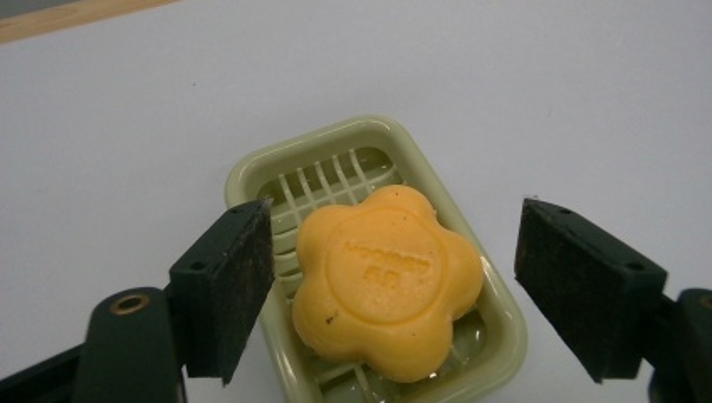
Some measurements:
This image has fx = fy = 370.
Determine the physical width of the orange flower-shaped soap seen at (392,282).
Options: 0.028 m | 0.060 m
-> 0.060 m
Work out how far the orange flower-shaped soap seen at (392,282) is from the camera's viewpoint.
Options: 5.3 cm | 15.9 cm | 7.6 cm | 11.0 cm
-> 11.0 cm
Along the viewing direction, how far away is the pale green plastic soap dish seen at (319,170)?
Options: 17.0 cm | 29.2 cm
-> 17.0 cm
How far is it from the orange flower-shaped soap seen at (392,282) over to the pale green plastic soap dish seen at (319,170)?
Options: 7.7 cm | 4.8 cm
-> 7.7 cm
